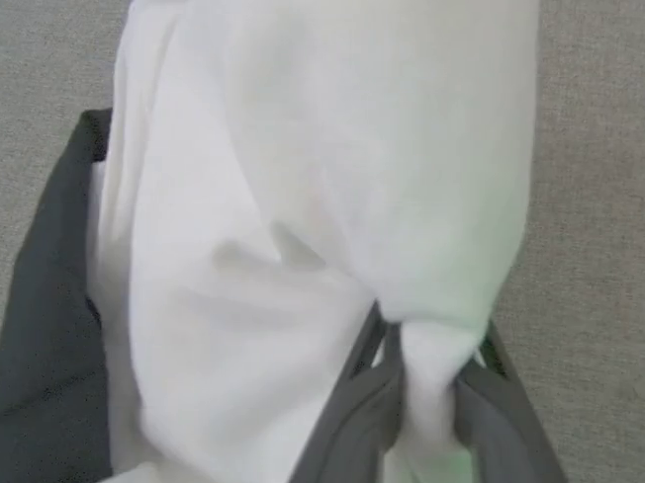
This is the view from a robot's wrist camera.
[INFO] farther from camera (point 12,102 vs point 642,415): point 12,102
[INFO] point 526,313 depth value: 0.157m
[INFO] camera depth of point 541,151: 0.175m
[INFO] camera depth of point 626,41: 0.184m
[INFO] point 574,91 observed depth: 0.181m
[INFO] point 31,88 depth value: 0.254m
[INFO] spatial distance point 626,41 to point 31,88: 0.269m
